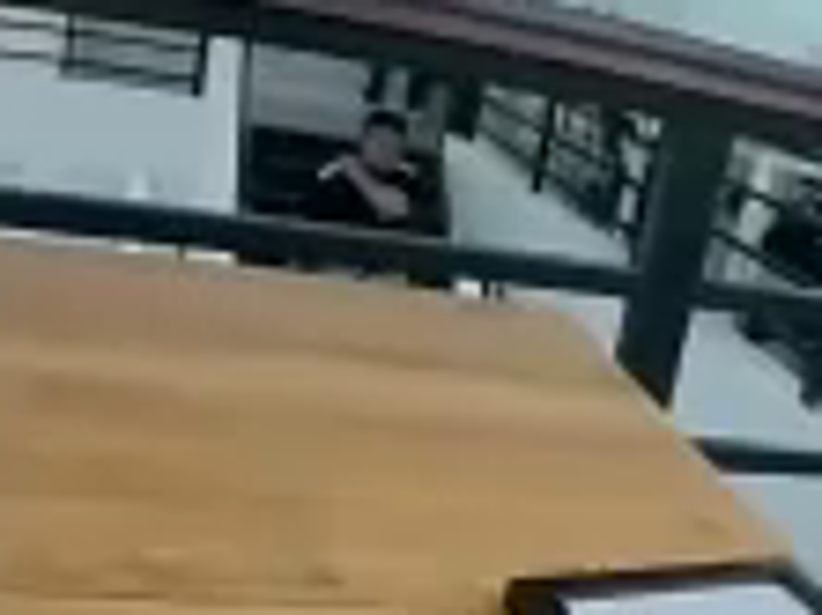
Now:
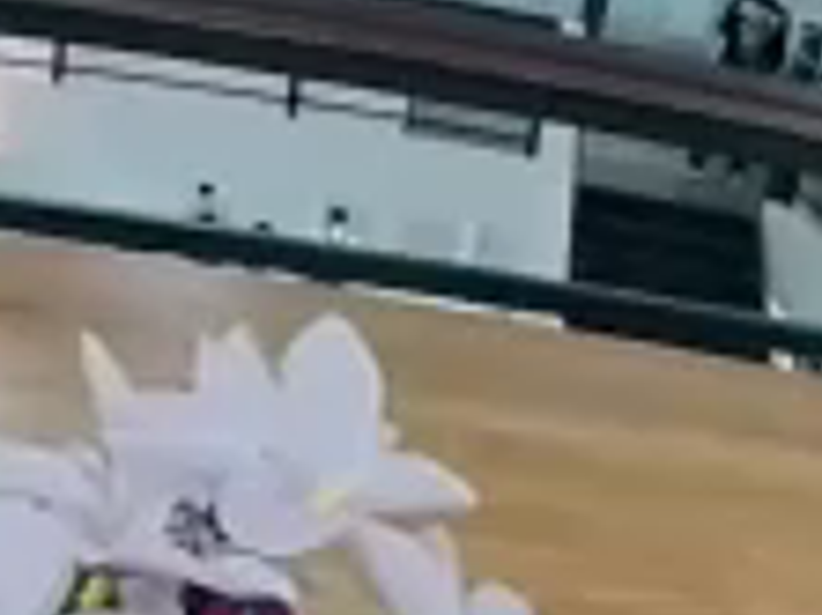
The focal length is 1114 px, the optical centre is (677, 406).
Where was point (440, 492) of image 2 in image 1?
out of view
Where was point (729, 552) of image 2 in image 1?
[329, 490]
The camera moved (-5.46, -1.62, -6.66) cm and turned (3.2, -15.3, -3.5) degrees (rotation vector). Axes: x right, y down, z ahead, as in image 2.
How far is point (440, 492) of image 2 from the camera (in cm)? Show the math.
In image 1: out of view, so can't triangulate
Estimated depth ≈ 23.0 cm
